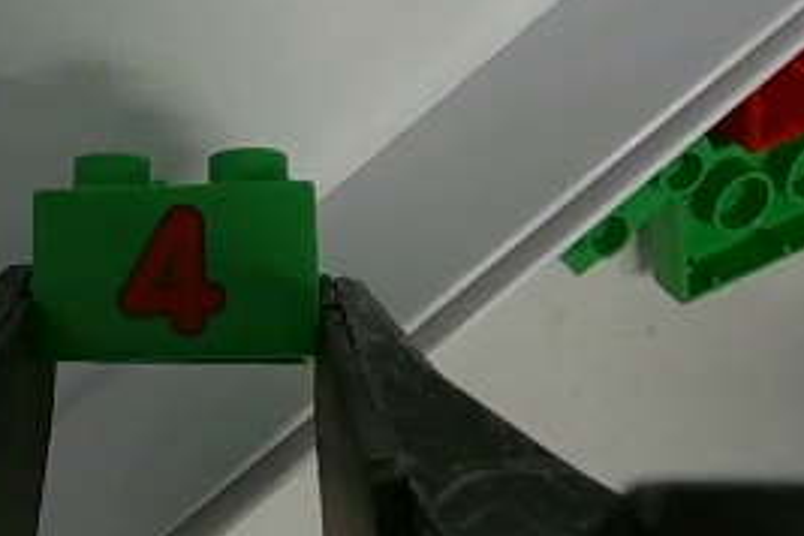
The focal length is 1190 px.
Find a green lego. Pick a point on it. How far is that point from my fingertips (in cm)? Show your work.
Where the fingertips would meet: pixel (185, 301), depth ~ 14.9 cm
Green lego: pixel (152, 269), depth ~ 13.1 cm
Forward = object depth - fingertip depth = 13.1 - 14.9 = -1.8 cm
Right of the fingertips ~ -0.3 cm
Down from the fingertips ~ -0.6 cm
Distance = sqrt(forward**2 + right**2 + down**2) = sqrt((-1.8)**2 + (-0.3)**2 + (-0.6)**2) = 1.9 cm
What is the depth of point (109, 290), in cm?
13.1
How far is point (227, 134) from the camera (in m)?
0.185
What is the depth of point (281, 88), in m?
0.184
